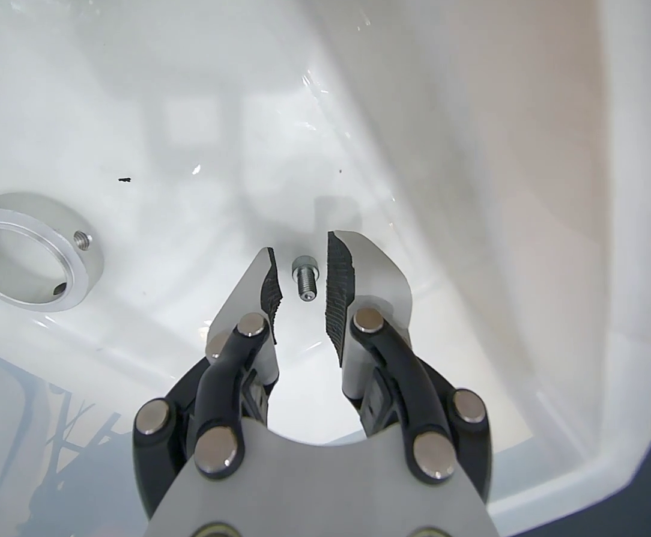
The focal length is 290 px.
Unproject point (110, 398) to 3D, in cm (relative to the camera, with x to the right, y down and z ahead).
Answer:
(-14.3, 8.6, 19.0)

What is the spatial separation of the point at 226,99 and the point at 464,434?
0.390ft

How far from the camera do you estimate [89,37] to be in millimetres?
79

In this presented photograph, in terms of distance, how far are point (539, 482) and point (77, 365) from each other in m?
0.23

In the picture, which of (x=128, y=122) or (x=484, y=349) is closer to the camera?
(x=128, y=122)

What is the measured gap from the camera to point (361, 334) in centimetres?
8.4

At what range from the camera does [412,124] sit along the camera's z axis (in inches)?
4.13

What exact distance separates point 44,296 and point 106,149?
74mm

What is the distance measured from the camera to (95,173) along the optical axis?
10.4cm

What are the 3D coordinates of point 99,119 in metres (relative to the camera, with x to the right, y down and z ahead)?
(-0.077, -0.050, 0.093)

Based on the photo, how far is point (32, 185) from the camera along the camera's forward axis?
104mm

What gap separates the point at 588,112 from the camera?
108mm

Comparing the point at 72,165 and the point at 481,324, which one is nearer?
the point at 72,165

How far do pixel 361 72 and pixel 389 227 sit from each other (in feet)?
0.21

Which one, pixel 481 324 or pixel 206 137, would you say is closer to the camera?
pixel 206 137

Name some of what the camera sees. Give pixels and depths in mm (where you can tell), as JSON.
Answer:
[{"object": "small silver bolt", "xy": [305, 278], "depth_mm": 129}, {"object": "aluminium collar ring", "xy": [32, 251]}, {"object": "white plastic bin", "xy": [499, 128], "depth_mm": 109}]

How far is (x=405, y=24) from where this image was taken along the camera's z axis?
0.282 ft

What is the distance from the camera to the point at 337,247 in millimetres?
114
